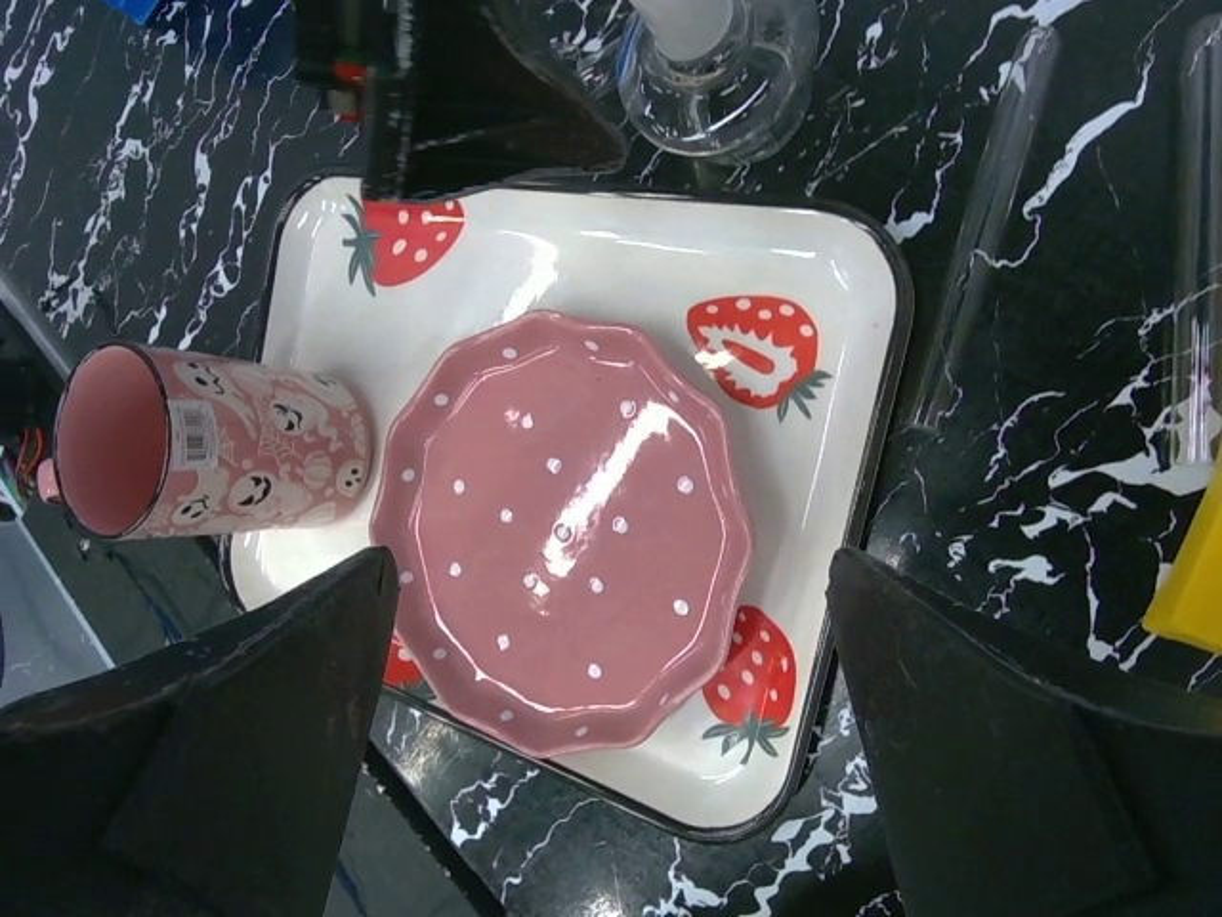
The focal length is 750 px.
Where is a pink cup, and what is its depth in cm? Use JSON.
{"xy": [176, 444], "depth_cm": 30.3}
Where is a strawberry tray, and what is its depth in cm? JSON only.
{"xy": [778, 306], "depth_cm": 31.0}
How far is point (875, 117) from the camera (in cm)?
29.8
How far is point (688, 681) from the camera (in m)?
0.302
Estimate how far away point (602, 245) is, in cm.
34.5
